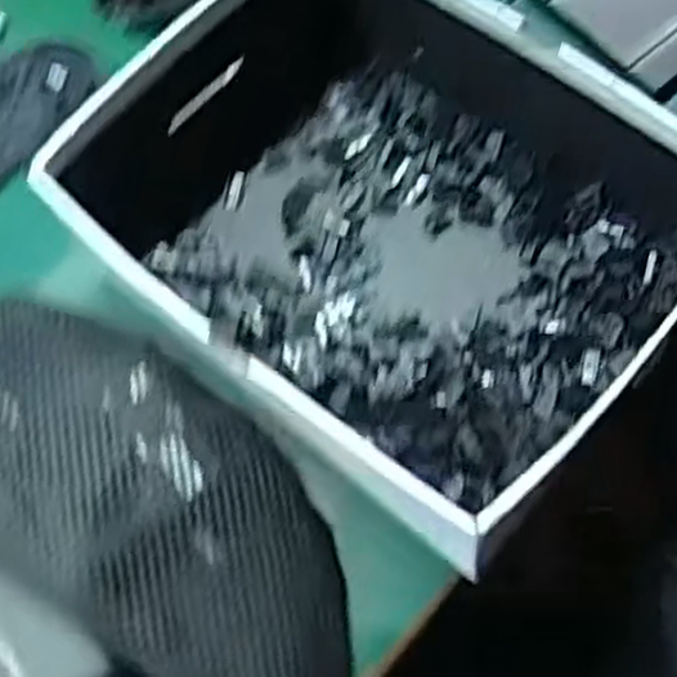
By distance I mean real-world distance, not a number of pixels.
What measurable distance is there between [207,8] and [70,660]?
285mm

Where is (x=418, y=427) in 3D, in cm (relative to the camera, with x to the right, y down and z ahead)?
(3.5, 3.9, 42.9)

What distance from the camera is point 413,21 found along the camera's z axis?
0.511 m

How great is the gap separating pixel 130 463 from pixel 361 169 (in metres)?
0.189

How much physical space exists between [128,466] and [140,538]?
3.1 cm

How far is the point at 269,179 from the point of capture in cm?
51.1

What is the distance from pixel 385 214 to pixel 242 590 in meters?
0.195

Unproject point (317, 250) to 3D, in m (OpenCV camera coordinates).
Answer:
(-0.010, -0.043, 0.490)

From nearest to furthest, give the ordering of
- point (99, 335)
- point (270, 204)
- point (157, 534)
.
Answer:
point (157, 534) < point (99, 335) < point (270, 204)

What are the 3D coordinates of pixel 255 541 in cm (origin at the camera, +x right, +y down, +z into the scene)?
(-3.5, 8.7, 42.7)

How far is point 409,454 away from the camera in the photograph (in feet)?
1.386

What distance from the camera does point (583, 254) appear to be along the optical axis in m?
0.464

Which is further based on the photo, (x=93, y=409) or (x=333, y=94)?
(x=333, y=94)

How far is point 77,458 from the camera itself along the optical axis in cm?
42.4

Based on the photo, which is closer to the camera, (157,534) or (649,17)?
(157,534)

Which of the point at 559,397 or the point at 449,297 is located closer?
the point at 559,397

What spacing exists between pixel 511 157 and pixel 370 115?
8.0 centimetres

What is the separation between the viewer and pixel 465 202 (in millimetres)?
492

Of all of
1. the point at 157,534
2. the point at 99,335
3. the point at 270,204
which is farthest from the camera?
the point at 270,204

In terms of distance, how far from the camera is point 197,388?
449mm

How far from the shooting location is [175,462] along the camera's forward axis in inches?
16.77

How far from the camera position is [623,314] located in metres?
0.440

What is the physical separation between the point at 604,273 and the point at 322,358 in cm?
13.7
